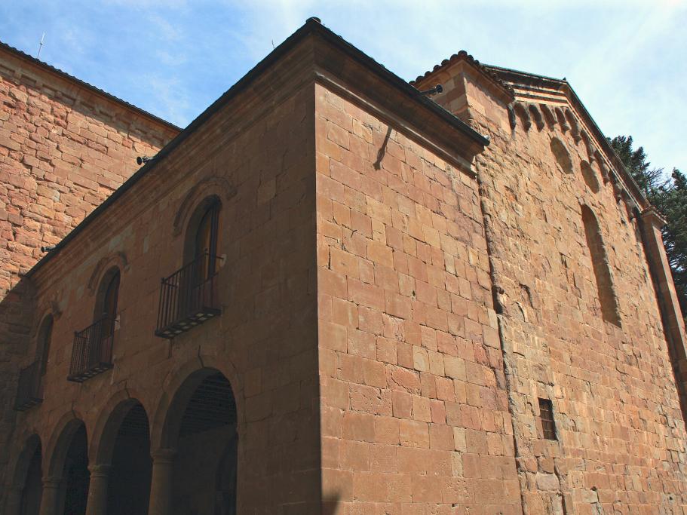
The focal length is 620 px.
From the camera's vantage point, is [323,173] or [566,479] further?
[566,479]

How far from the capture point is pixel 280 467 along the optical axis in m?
6.09

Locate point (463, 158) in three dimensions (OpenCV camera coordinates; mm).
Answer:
(1879, -1549, 9772)

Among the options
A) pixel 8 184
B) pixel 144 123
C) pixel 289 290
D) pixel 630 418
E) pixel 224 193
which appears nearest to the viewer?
pixel 289 290

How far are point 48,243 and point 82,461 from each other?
16.1 feet

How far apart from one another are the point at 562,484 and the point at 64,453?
8.09 metres

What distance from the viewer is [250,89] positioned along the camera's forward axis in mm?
8183

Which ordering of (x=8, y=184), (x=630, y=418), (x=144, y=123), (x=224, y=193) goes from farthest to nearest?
(x=144, y=123) > (x=8, y=184) > (x=630, y=418) > (x=224, y=193)

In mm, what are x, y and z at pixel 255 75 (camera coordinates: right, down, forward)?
(-1135, -2339, 8050)

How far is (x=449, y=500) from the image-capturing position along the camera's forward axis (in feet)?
22.7

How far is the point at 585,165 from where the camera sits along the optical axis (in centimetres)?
1411

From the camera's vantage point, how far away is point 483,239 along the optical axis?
937 centimetres

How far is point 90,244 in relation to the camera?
1161cm

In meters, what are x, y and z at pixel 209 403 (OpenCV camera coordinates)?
(-2.15, 2.34, 10.02)

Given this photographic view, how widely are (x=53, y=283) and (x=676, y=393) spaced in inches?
530

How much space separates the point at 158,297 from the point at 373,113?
402 cm

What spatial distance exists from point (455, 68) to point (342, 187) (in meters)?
4.56

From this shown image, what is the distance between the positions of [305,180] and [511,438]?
4.27 metres

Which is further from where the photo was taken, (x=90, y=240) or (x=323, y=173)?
(x=90, y=240)

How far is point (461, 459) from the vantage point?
286 inches

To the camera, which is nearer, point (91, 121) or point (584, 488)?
point (584, 488)

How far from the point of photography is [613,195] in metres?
14.9

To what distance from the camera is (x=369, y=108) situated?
8263 mm
